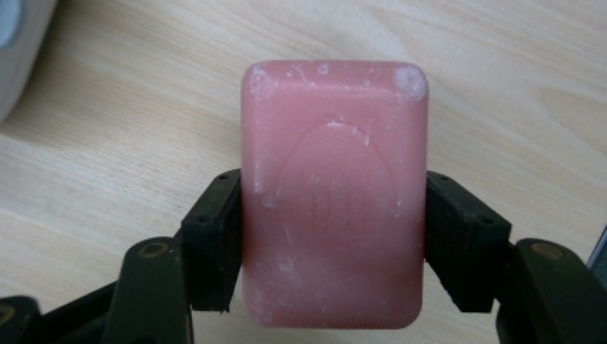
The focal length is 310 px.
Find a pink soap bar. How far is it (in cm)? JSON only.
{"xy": [335, 112], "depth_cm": 7.9}
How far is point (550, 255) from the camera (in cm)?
6.5
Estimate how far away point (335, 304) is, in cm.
8.4
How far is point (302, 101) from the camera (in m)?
0.079
